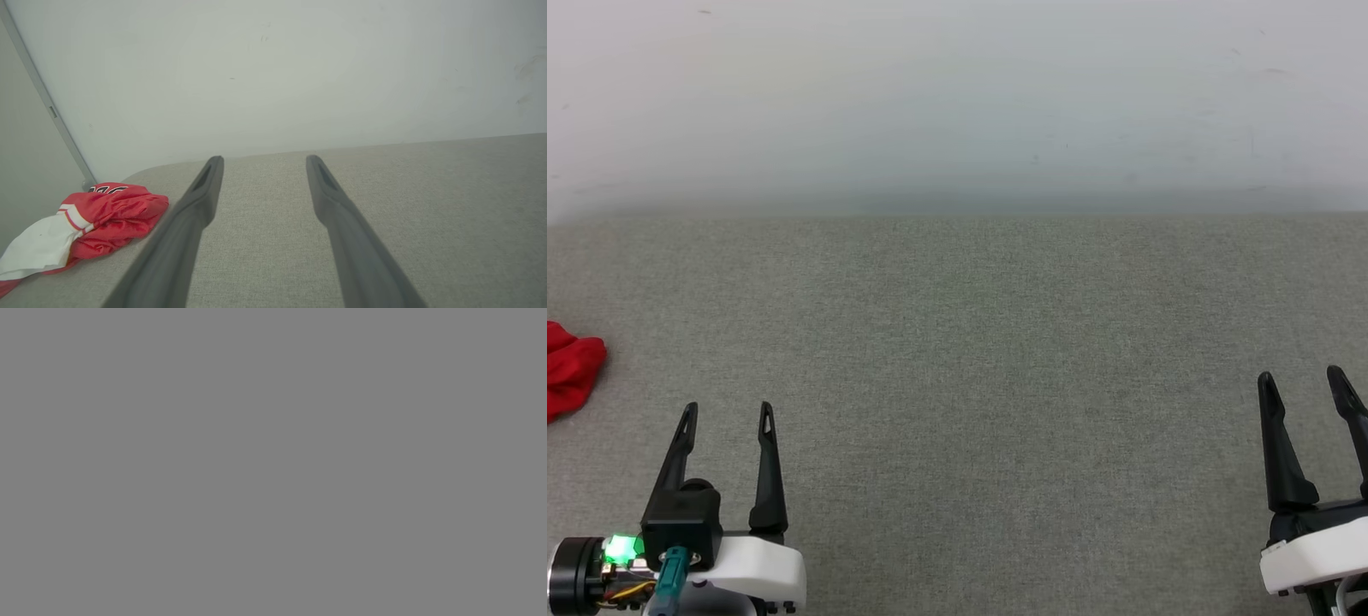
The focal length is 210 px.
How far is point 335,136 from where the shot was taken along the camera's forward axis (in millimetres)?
662

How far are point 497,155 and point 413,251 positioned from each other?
31.3 centimetres

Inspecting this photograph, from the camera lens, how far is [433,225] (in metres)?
0.244

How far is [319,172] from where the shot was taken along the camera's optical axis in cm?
9.0

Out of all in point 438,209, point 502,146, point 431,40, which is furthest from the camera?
point 431,40

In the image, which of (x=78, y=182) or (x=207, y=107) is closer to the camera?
(x=207, y=107)

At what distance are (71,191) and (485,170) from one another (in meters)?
1.121

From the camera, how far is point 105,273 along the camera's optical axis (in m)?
0.251

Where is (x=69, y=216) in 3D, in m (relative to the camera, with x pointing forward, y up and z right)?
(0.267, -0.090, -0.270)

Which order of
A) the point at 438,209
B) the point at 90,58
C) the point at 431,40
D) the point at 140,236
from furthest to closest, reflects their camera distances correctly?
the point at 90,58 > the point at 431,40 > the point at 140,236 > the point at 438,209

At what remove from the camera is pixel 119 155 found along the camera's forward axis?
74.2 cm

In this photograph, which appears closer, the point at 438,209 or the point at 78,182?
the point at 438,209

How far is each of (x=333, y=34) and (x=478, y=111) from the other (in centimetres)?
50.7

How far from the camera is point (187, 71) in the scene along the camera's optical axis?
0.600 meters

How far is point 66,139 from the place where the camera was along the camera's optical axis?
69.4cm

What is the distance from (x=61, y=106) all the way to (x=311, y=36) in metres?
0.829

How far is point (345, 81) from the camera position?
0.587 m

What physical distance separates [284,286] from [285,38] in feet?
1.799

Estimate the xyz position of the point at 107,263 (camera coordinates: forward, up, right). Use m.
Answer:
(0.263, -0.150, -0.212)

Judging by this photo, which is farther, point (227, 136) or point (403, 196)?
point (227, 136)

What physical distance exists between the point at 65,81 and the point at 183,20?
0.440m

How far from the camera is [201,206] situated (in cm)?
7.8

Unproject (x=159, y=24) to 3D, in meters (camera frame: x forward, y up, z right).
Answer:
(0.548, 0.333, -0.301)
